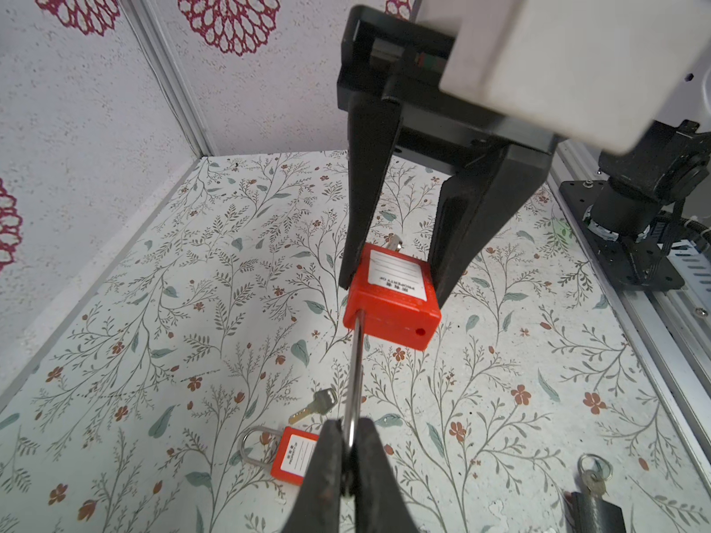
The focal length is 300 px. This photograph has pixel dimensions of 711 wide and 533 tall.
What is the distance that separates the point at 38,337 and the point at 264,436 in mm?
388

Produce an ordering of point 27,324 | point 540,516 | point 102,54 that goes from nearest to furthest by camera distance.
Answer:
point 540,516
point 27,324
point 102,54

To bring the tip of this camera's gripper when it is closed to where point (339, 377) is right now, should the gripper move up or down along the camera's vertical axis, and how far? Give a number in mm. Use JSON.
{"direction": "down", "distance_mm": 64}

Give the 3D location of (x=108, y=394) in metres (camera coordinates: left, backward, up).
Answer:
(0.288, -0.342, -0.140)

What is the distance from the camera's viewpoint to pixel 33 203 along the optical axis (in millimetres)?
417

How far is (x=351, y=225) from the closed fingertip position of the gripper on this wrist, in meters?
0.08

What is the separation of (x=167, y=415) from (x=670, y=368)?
51.6 cm

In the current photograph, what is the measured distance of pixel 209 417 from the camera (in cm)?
31.5

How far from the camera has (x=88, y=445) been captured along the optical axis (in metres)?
0.31

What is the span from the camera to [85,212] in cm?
48.8

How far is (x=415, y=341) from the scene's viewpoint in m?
0.13

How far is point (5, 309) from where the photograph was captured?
38.8cm

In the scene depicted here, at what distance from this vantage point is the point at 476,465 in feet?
0.88

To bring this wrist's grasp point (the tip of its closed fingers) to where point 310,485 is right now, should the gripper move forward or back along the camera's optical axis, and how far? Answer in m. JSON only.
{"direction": "back", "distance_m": 0.028}

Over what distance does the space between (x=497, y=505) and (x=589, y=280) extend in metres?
0.27

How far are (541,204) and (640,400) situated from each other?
0.28m

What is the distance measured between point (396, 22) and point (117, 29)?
27.35 inches

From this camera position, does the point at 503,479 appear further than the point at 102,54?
No

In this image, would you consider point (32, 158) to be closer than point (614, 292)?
No

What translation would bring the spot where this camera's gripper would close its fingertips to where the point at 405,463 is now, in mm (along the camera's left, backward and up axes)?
(-48, -178, -116)

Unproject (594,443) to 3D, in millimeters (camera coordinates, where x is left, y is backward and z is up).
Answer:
(-210, -270, -145)

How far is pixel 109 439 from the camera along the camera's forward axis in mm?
310

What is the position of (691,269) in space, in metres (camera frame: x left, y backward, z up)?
(-0.404, -0.371, -0.003)

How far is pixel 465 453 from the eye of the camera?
0.897ft

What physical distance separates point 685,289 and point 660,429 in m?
0.17

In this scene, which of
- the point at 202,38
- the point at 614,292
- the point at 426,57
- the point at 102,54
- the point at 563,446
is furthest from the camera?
the point at 202,38

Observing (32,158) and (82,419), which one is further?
(32,158)
